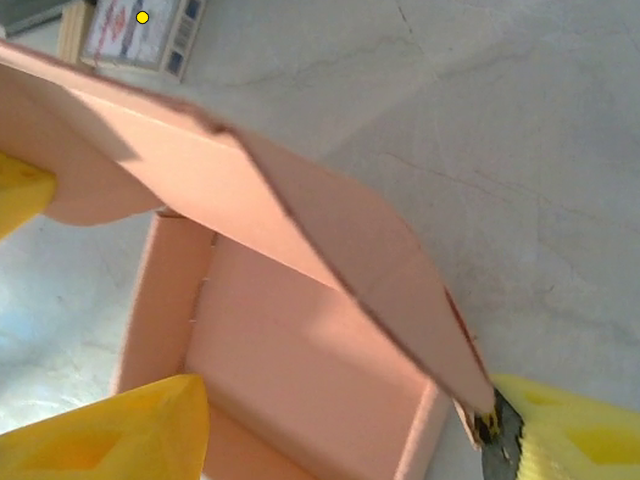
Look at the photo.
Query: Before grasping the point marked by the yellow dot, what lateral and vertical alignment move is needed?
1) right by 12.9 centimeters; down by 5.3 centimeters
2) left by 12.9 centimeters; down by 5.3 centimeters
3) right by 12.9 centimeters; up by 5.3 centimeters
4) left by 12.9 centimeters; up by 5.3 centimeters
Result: 4) left by 12.9 centimeters; up by 5.3 centimeters
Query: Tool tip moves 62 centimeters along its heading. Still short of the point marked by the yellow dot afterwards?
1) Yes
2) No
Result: 2) No
